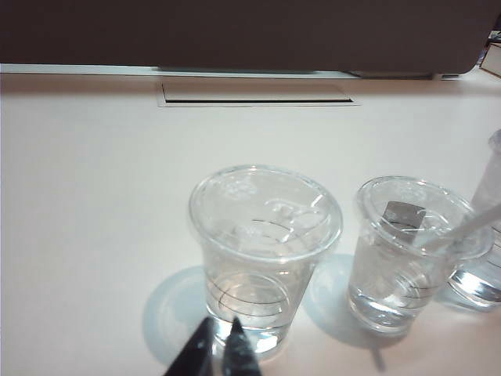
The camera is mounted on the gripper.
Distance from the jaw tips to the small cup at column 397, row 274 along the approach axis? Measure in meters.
0.132 meters
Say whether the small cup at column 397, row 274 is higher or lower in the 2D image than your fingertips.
higher
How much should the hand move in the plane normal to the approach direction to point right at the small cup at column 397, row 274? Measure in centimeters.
right: 10.9 centimeters and down: 10.0 centimeters
